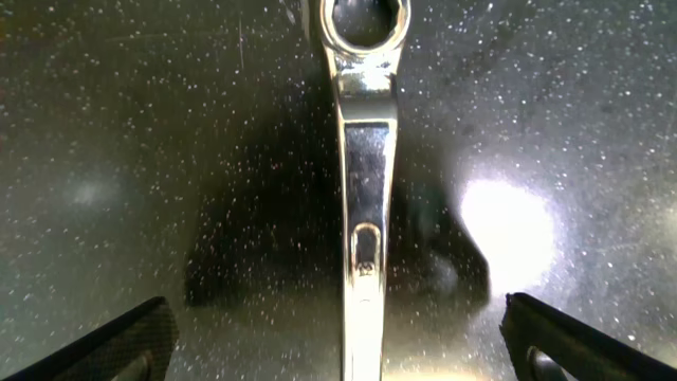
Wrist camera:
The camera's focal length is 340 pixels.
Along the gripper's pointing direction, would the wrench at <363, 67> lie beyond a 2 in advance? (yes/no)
no
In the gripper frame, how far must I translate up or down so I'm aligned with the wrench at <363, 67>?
2.5 in up
